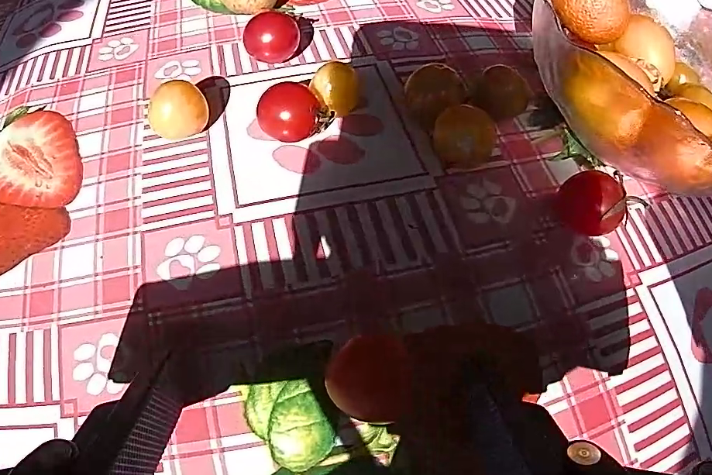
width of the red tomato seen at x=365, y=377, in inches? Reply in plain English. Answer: Around 0.8 in, I'd say.
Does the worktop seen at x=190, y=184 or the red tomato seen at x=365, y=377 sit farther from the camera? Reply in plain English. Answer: The worktop lies farther out.
